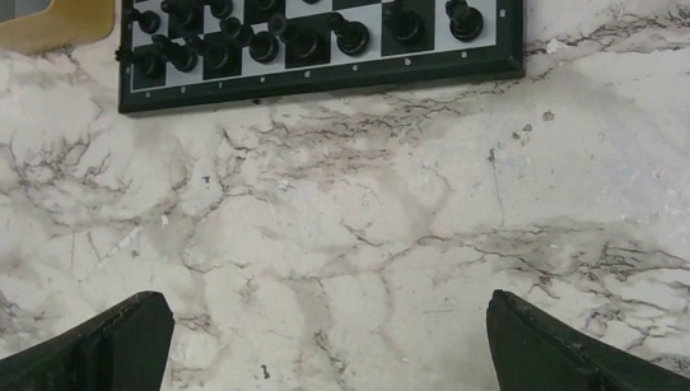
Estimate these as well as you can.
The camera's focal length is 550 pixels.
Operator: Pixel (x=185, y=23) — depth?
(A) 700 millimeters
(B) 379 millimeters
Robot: B
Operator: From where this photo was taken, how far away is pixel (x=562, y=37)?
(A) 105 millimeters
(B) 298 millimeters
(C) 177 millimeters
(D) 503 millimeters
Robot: B
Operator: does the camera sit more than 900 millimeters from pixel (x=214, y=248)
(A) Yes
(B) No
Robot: B
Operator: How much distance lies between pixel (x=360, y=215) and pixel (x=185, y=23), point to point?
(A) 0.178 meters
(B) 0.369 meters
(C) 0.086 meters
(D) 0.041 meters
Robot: A
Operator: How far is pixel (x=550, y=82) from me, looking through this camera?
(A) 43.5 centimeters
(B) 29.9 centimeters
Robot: B
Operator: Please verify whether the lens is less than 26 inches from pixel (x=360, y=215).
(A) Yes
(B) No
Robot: A
